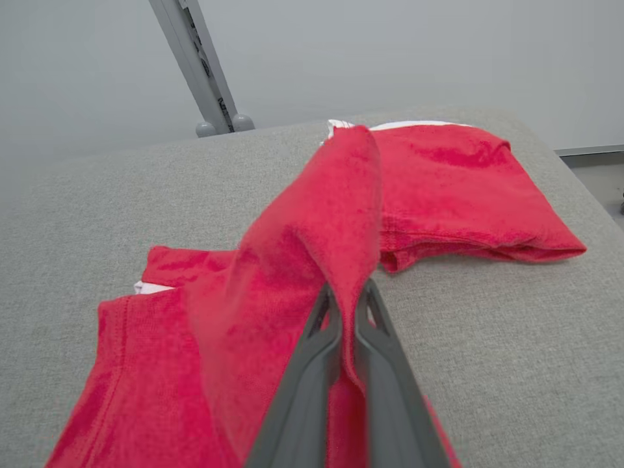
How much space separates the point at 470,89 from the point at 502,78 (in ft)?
0.208

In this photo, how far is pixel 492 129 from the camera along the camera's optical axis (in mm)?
335

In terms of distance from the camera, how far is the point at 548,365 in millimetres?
170

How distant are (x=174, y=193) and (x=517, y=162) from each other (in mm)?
312

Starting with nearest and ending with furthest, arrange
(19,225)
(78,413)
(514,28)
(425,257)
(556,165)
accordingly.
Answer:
(78,413) < (425,257) < (556,165) < (19,225) < (514,28)

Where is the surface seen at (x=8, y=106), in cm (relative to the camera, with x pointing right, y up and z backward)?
(-56.1, 23.4, -64.1)

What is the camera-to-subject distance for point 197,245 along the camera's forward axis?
0.265 meters

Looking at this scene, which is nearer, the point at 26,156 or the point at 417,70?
the point at 417,70

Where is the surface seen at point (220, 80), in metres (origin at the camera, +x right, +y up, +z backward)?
(-0.167, 0.283, -0.632)

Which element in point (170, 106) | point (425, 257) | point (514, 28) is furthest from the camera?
point (170, 106)

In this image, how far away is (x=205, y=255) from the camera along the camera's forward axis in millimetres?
235

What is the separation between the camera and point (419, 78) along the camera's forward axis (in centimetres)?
61.7

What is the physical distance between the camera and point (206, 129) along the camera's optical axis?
68.1 cm

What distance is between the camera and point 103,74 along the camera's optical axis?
0.610m

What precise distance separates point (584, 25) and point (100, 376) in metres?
0.832

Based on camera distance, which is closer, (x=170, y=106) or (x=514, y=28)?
(x=514, y=28)

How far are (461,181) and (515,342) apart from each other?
0.409 feet

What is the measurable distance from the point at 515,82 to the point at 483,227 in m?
0.590

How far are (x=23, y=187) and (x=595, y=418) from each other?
0.549m

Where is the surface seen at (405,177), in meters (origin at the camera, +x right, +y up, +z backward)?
(0.070, 0.042, -0.238)

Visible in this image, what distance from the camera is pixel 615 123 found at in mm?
673

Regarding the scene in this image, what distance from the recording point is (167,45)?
1.904ft
